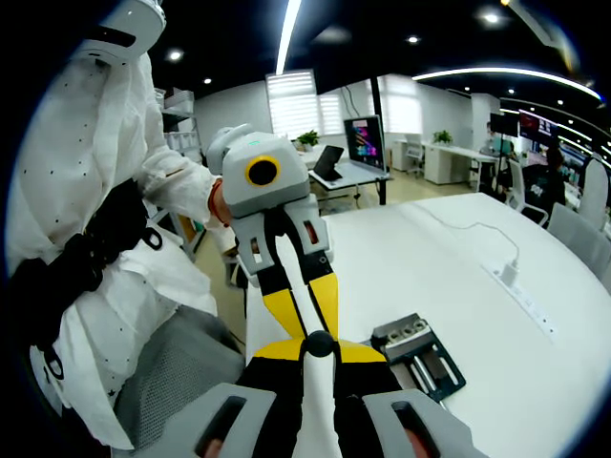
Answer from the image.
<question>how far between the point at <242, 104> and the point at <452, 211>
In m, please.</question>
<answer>4.42 metres</answer>
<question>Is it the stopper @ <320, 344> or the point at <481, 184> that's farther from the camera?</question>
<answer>the point at <481, 184></answer>
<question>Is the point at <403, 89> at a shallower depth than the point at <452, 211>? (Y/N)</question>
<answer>N</answer>
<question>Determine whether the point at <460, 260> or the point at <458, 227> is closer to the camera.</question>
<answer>the point at <460, 260></answer>
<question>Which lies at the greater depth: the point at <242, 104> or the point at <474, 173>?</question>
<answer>the point at <242, 104></answer>
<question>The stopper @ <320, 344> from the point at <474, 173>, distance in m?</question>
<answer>4.42 metres</answer>
